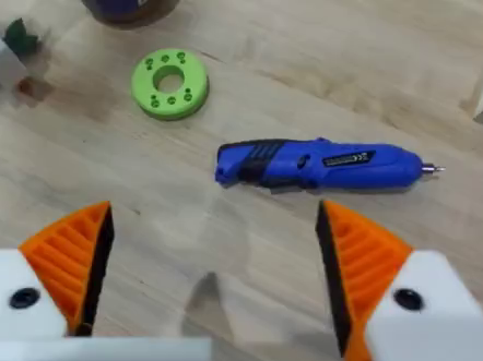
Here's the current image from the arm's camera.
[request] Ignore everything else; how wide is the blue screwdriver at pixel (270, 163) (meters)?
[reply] Approx. 0.045 m.
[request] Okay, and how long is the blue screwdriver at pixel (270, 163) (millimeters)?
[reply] Approx. 223 mm.
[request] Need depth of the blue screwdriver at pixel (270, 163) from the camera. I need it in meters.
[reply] Approx. 0.404 m.
